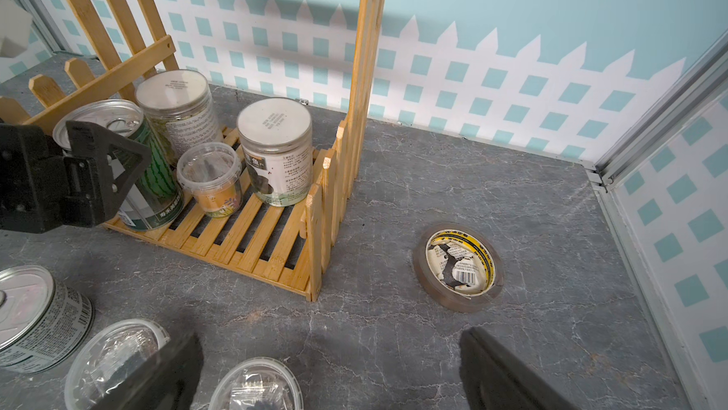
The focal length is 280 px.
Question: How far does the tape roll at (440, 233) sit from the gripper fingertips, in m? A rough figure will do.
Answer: Around 0.30 meters, I'd say.

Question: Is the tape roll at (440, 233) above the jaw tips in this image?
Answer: Yes.

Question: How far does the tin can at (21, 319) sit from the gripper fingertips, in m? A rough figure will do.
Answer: Around 0.30 meters, I'd say.

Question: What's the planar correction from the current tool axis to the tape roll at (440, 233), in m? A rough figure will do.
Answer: It's 0.14 meters to the right and 0.11 meters down.

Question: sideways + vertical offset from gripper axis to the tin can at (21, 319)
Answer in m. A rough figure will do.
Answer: In the tool frame, pointing the fingers straight at the tin can at (21, 319) calls for a shift of 0.26 meters to the left and 0.11 meters down.

